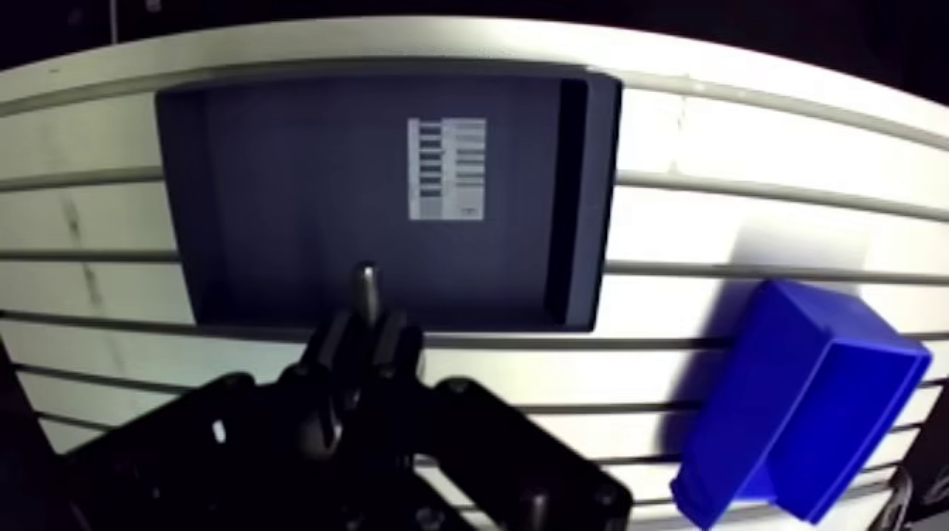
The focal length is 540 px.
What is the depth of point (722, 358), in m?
0.314
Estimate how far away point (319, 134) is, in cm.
24.3
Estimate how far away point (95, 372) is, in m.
0.317
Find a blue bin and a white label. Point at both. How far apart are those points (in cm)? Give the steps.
Blue bin: at (766, 432), depth ≈ 25.5 cm
White label: at (446, 140), depth ≈ 24.5 cm
Offset across the image ≈ 22.7 cm
Depth offset = 25.5 - 24.5 = 1.0 cm
Distance = sqrt(offset across the image^2 + depth offset^2) = sqrt(22.7^2 + 1.0^2) = 22.7 cm
